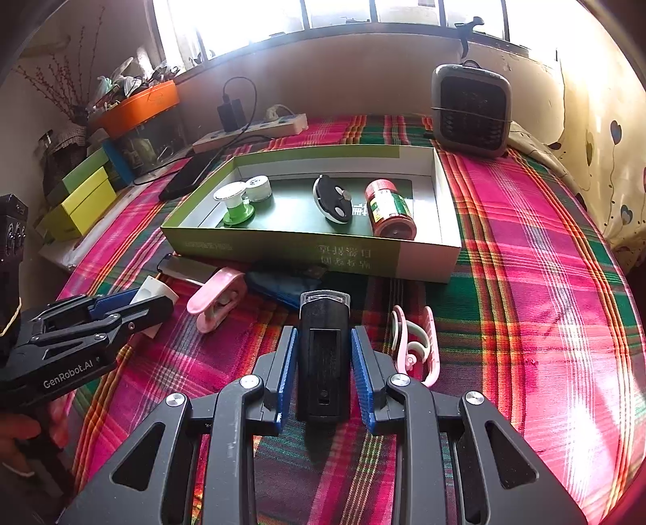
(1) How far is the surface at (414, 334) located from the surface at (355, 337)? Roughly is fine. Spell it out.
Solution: Four centimetres
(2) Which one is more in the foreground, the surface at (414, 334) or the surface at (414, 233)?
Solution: The surface at (414, 334)
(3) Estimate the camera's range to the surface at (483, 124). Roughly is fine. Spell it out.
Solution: Twenty-four centimetres
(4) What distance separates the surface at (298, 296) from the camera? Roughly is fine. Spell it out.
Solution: Fifteen centimetres
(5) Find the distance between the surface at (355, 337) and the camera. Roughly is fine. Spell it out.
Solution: Eleven centimetres
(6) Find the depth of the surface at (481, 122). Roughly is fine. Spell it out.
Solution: Twenty-four centimetres
